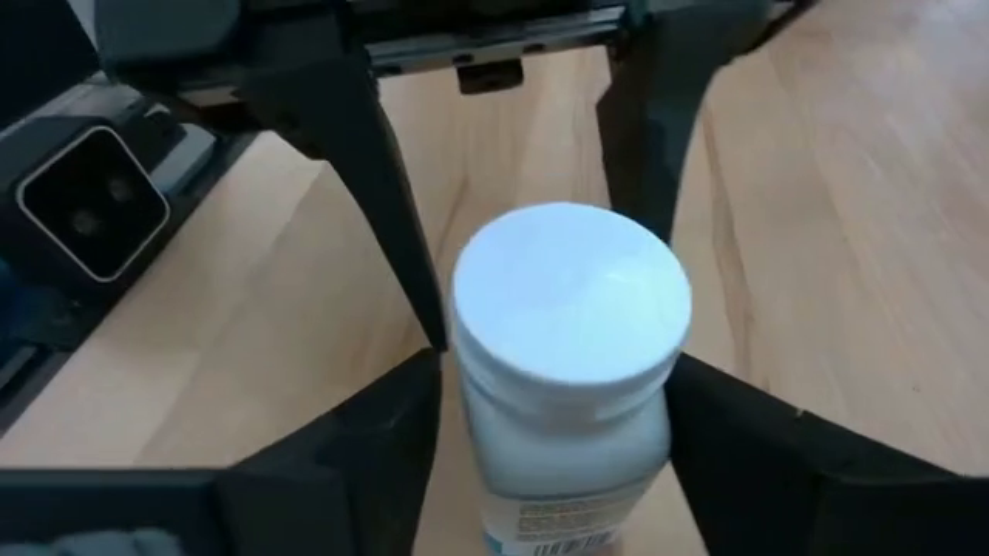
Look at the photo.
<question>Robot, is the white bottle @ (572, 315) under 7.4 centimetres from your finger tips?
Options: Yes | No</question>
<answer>Yes</answer>
